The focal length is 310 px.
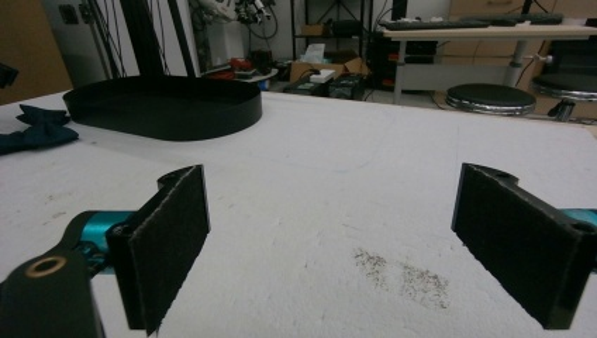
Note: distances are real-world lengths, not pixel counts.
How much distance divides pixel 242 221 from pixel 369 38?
9.470ft

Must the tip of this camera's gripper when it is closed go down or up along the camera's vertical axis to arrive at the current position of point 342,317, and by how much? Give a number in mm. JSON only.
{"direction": "down", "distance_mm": 64}

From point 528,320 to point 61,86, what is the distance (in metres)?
2.04

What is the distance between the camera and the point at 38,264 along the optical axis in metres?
0.05

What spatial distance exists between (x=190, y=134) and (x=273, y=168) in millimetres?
117

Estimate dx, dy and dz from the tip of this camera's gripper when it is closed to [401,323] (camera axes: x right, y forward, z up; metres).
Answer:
(0.039, 0.027, -0.064)

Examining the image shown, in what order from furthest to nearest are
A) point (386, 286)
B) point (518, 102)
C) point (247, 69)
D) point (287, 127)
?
point (247, 69), point (518, 102), point (287, 127), point (386, 286)

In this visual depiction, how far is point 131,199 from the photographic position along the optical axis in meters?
0.24

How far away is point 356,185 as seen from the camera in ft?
0.80

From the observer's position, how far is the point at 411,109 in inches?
15.89

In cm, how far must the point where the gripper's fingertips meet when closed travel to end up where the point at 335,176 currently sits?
14.7

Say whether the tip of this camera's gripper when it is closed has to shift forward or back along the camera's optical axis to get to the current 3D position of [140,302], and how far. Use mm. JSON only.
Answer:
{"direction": "back", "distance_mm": 50}

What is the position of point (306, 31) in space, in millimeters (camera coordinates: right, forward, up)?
(80, 2983, 1338)

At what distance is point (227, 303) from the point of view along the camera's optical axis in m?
0.15

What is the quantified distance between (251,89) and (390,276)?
0.33m

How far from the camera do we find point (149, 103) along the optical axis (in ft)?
1.54

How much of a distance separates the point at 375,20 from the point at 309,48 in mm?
740

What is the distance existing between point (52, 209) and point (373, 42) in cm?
285.3

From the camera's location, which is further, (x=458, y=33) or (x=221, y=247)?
(x=458, y=33)

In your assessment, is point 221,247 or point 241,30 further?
point 241,30

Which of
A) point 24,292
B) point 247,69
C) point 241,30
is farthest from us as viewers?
point 241,30

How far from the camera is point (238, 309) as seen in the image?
15.0cm

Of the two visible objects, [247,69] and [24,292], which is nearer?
[24,292]

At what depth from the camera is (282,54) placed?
3222 mm

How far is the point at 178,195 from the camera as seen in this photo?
0.08 metres

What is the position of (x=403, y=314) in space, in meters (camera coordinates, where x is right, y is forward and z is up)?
(0.049, 0.143, -0.069)

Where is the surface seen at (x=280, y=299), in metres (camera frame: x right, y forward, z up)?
(-0.009, 0.154, -0.066)
